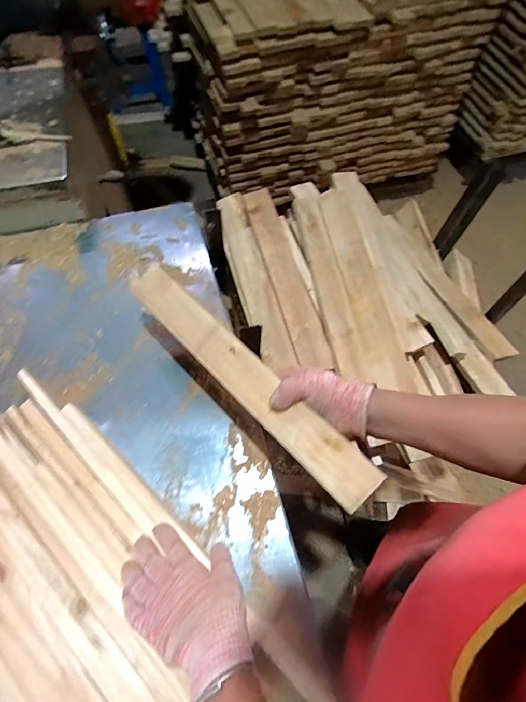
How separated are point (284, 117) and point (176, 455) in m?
1.39

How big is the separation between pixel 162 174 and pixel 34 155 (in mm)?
1433

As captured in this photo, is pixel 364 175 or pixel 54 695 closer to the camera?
pixel 54 695

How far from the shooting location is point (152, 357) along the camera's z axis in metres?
0.69

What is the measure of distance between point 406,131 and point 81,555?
6.550ft

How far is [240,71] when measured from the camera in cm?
127.5

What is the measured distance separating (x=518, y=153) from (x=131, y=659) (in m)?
2.64

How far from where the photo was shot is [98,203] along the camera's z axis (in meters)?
1.13

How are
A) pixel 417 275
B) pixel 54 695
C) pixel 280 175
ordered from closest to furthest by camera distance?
pixel 54 695 < pixel 417 275 < pixel 280 175

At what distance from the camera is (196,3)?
140.2 cm

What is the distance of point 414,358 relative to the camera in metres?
0.77

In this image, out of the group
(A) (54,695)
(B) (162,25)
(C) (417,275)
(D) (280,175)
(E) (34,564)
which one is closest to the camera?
(A) (54,695)

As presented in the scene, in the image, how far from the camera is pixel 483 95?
5.710ft

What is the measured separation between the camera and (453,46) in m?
1.47

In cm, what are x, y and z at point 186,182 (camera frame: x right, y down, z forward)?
(-44.6, -98.6, 217.8)

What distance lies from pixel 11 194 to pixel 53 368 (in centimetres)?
38.8

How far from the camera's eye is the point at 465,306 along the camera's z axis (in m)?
0.91

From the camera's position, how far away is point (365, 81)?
57.48 inches

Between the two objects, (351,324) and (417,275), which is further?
(417,275)

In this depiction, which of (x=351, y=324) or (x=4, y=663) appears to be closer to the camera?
(x=4, y=663)

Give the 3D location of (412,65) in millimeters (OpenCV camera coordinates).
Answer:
(578, -1101, 1433)

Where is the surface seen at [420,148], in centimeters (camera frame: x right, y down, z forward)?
(77.2, -99.5, 182.4)

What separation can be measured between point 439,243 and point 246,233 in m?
0.65
